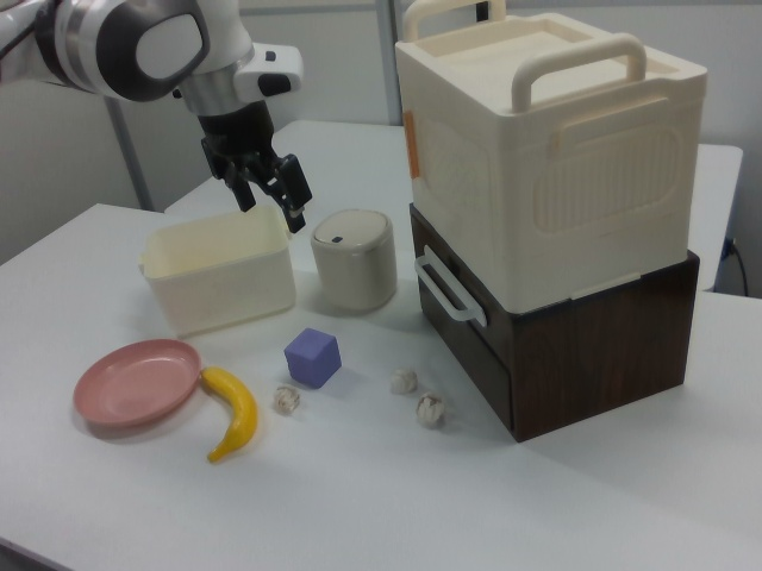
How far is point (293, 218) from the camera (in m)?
0.843
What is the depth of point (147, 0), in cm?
62.8
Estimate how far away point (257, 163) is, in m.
0.805
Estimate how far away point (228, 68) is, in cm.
71.7
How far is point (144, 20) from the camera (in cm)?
62.0
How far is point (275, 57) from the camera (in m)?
0.749
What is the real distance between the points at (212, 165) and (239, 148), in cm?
11.3
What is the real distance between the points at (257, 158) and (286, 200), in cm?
5.7
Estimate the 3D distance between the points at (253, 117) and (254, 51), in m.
0.066
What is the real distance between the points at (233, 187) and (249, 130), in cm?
13.4
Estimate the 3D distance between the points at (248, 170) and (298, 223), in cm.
8.4
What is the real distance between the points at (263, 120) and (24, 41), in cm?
23.7
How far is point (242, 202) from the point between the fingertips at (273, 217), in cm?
4.6
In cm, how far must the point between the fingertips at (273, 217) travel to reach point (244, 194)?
4.8
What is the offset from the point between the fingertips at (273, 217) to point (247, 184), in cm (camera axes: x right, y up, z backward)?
-3.4, 4.1, -0.8
